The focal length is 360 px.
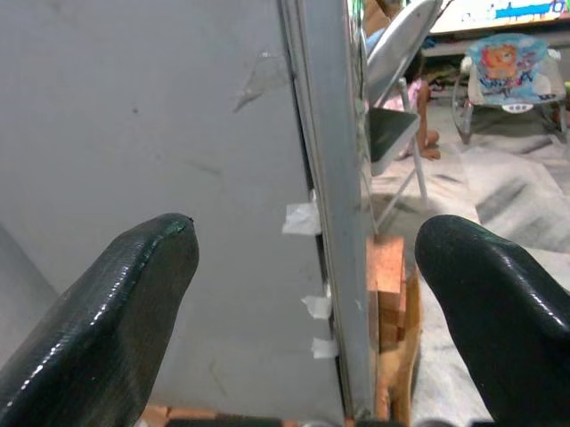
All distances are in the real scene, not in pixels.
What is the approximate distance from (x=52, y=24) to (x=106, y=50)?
4.1 cm

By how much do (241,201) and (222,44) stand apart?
0.438 ft

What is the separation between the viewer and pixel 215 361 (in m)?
0.53

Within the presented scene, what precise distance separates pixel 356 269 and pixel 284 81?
0.641 ft

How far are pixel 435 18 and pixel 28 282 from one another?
1137mm

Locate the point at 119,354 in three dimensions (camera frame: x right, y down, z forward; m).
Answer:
(-0.028, 0.024, 0.061)

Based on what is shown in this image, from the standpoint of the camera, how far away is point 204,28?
0.24 meters

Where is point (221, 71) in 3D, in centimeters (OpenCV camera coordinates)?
(-4.7, -10.1, 25.9)

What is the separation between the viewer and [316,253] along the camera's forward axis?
35.0 centimetres

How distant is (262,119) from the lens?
275mm

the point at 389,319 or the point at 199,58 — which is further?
the point at 389,319

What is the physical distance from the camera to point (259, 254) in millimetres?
368

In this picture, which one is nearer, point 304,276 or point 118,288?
point 118,288

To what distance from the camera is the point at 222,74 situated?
0.26 metres

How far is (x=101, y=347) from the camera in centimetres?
5.7

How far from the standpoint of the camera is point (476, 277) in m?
0.08

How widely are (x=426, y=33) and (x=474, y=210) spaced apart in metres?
0.63

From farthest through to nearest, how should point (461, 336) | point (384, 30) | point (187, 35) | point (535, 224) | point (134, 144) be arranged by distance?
point (535, 224) > point (384, 30) > point (134, 144) > point (187, 35) > point (461, 336)

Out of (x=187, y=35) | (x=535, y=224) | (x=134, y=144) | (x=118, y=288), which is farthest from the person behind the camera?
(x=535, y=224)

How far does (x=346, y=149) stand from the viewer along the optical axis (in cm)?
28.0

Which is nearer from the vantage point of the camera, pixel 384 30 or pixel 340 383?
pixel 340 383

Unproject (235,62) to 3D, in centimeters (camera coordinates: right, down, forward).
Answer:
(-3.6, -10.5, 25.3)

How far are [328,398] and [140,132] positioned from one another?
0.45 meters
